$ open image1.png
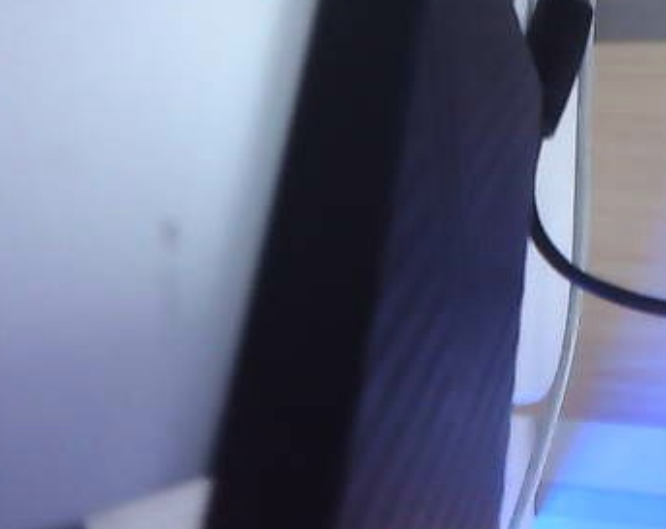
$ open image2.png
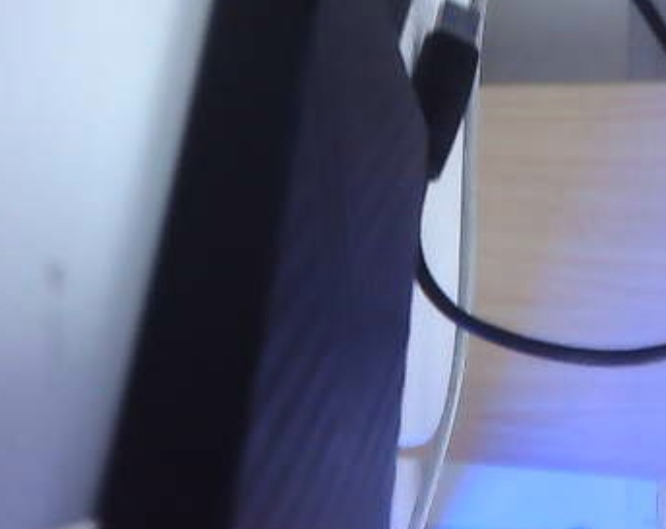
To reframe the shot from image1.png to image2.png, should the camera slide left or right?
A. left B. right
B. right

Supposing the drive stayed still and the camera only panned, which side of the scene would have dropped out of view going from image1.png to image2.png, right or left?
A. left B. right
A. left

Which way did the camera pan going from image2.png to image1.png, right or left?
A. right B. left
B. left

